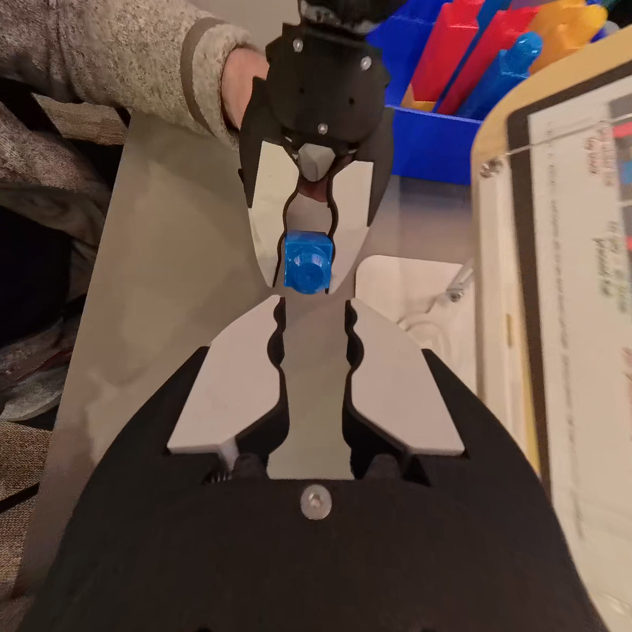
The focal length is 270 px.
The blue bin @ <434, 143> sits 0.295 m from the camera.
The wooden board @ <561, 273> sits 0.144 m from the camera.
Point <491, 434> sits 0.067 m from the camera.
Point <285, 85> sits 0.155 m from the camera.
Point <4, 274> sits 0.262 m from the camera.
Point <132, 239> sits 0.300 m from the camera.
